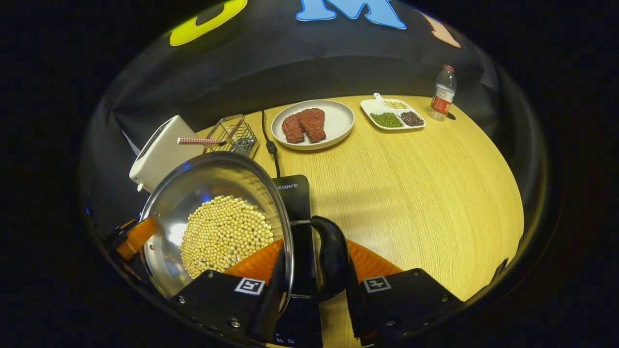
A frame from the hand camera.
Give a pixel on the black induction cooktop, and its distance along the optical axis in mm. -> (290,193), 245 millimeters
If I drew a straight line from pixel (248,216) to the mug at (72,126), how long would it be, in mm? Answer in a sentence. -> I don't see a mug.
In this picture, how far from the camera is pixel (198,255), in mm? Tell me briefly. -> About 170 millimeters from the camera.
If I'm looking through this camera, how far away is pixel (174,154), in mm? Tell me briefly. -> 286 millimeters or so.
